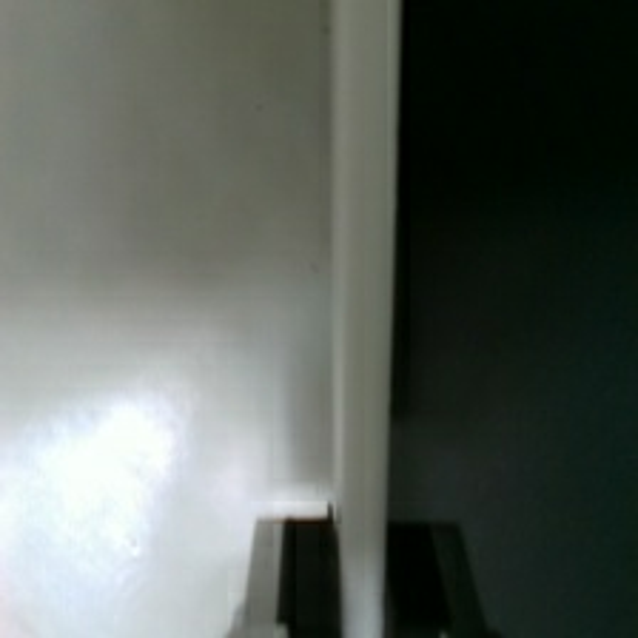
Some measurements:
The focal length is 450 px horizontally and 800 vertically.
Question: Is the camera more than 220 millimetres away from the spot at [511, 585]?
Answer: No.

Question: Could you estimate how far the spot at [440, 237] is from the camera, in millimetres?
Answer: 104 millimetres.

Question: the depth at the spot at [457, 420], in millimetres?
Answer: 114 millimetres.

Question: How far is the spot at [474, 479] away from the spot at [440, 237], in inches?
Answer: 1.6 inches.

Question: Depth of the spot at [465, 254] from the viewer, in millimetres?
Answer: 105 millimetres.

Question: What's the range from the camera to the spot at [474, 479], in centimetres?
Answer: 11.9 centimetres.

